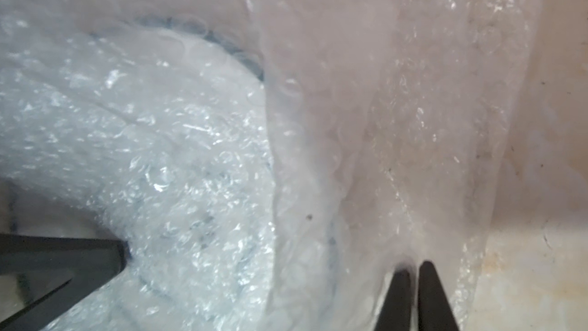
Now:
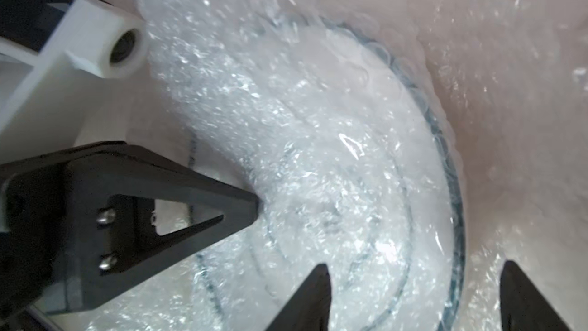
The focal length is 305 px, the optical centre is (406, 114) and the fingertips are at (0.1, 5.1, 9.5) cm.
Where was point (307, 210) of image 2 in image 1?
[173, 228]
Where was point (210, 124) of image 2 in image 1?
[27, 166]
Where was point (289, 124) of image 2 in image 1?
[122, 133]
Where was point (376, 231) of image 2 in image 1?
[255, 221]
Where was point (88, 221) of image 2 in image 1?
out of view
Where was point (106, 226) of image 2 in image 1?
out of view
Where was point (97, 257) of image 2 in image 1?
out of view
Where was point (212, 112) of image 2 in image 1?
[22, 147]
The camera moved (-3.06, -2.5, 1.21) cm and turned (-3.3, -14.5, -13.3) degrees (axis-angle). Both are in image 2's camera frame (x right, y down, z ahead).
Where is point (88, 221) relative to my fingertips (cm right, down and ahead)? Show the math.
Match in image 1: out of view, so can't triangulate
Estimated depth ~ 14.4 cm
Right of the camera ~ -15.1 cm
Down from the camera ~ 4.8 cm
From the fingertips = (right, down, depth) - fingertips = (-15.1, 4.8, 14.4) - (0.1, 5.1, 9.5) = (-15.2, -0.3, 4.9) cm
Would closing now pinch that exact spot? no
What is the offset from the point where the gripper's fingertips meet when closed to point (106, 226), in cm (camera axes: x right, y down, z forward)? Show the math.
Match in image 1: out of view, so can't triangulate
Estimated depth ~ 15.0 cm
Right of the camera ~ -14.9 cm
Down from the camera ~ 5.2 cm
From the fingertips = (right, down, depth) - fingertips = (-14.9, 5.2, 15.0) - (0.1, 5.1, 9.5) = (-15.0, 0.1, 5.5) cm
Would closing now pinch that exact spot? no
